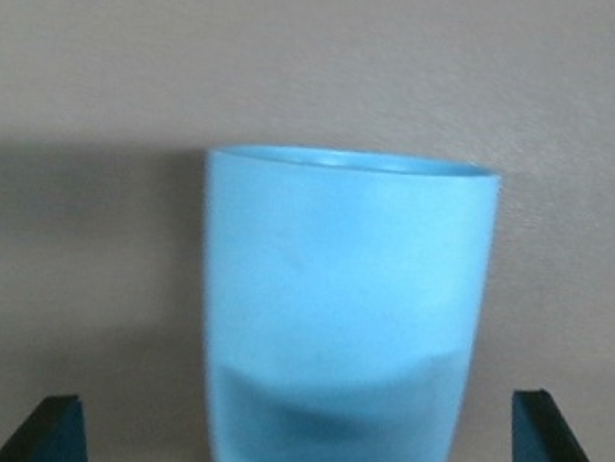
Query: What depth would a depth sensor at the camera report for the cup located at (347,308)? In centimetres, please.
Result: 16.5
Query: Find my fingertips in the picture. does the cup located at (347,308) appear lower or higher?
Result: higher
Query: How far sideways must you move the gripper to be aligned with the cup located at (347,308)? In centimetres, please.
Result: right: 1.1
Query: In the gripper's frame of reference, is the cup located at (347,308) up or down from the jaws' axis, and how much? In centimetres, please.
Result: up: 2.2
